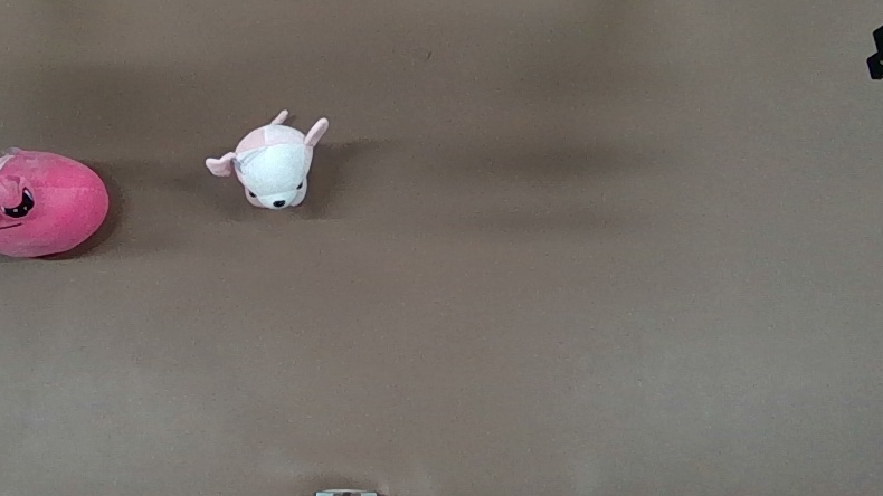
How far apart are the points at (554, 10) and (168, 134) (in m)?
0.662
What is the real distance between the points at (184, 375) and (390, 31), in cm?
62.0
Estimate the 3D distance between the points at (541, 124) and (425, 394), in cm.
44.7
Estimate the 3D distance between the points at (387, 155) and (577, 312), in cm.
35.6
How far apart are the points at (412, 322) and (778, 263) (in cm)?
53.8
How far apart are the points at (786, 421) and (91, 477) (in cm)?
93.7
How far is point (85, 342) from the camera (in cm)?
104.4
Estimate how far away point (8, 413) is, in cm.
101.1
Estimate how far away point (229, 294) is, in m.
1.065
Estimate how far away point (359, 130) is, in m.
1.148
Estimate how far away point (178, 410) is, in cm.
100.9
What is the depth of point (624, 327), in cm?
103.9
